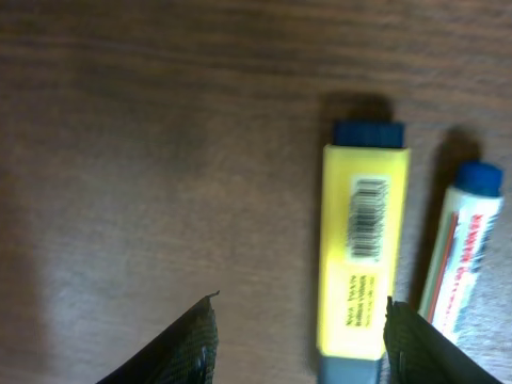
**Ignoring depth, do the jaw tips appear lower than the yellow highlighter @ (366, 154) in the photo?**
Yes.

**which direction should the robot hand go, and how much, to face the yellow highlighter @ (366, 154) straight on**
0.019 metres right and 0.038 metres up should do it.

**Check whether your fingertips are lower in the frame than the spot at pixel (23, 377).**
No.

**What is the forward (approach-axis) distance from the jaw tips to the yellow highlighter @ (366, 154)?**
0.027 metres from the fingertips.

